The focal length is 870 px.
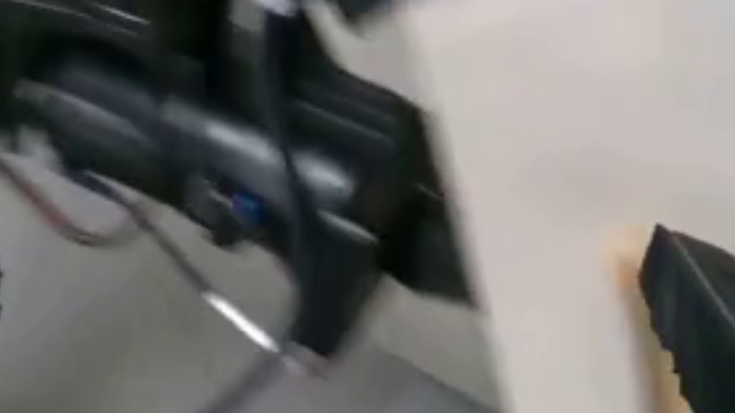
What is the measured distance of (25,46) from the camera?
0.939 feet

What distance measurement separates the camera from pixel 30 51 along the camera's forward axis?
0.287 meters

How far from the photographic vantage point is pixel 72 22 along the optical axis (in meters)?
0.278

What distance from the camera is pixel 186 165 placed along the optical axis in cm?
28.0

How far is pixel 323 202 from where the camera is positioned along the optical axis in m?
0.266

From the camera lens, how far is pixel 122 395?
88.4 cm

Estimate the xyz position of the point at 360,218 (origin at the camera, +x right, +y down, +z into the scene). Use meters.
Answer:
(-0.003, 0.004, 0.263)

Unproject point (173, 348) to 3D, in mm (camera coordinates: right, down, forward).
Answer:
(-212, 154, 908)

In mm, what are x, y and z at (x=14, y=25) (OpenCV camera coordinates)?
(-119, -61, 284)

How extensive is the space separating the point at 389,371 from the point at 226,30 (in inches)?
34.47

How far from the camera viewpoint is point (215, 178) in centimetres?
27.8

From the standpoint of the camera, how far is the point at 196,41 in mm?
275

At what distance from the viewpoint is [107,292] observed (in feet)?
2.757
